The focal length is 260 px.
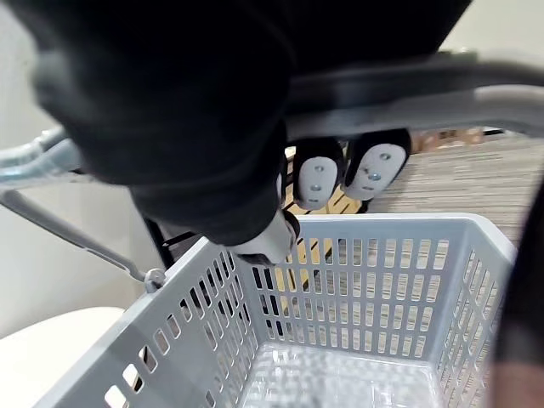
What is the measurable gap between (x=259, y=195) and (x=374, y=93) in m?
0.040

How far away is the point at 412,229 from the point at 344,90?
0.231 meters

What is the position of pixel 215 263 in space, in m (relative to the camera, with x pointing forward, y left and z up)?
(0.290, 0.056, -0.055)

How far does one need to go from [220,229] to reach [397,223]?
0.233 metres

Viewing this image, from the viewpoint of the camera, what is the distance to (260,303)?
1.161 ft

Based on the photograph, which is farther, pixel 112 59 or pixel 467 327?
pixel 467 327

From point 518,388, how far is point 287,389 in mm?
233

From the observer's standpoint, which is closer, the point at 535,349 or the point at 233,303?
the point at 535,349

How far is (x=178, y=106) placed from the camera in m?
0.048

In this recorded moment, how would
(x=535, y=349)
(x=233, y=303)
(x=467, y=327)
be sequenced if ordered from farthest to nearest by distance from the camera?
1. (x=233, y=303)
2. (x=467, y=327)
3. (x=535, y=349)

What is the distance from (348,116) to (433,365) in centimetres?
35.5

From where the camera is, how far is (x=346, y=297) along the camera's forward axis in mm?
313

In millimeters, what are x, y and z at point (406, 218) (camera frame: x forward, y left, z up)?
(252, -139, -5)

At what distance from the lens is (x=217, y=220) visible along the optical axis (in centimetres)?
7.0

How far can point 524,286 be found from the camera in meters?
0.157

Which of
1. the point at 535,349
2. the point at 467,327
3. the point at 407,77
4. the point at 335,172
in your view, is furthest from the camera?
the point at 467,327

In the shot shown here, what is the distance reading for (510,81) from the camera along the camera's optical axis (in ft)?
0.202

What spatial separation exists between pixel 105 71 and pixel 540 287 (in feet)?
0.754

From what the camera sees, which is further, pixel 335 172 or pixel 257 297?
pixel 257 297

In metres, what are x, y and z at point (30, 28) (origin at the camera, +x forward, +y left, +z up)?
(0.039, 0.037, 0.029)

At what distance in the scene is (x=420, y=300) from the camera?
0.284 meters

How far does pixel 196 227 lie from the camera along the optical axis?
7.2 cm

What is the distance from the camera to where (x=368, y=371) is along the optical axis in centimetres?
31.9
